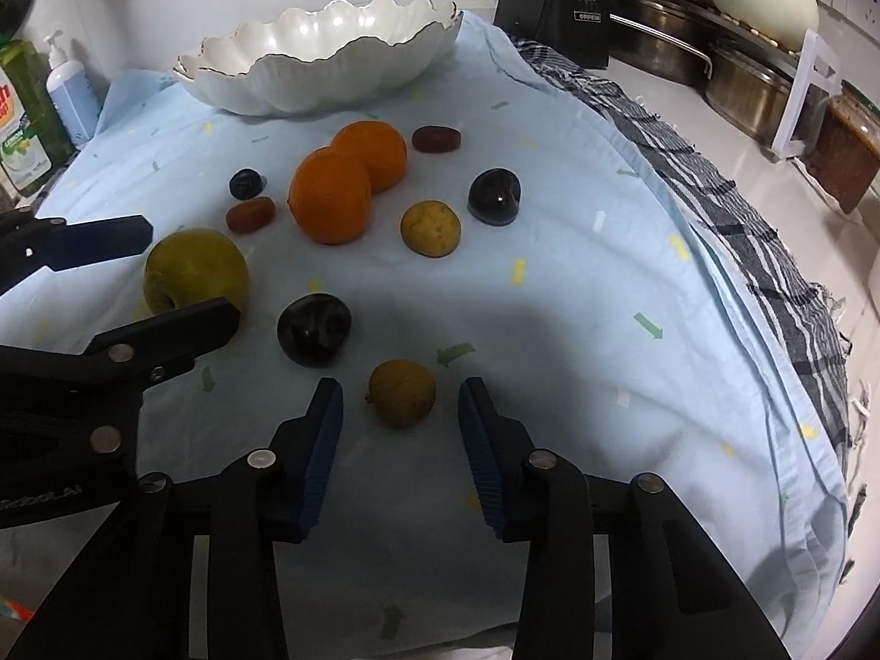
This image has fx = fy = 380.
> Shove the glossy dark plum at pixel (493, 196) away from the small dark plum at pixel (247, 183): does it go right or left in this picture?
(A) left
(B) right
(B) right
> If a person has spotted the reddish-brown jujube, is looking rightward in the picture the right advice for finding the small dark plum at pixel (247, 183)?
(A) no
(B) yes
(A) no
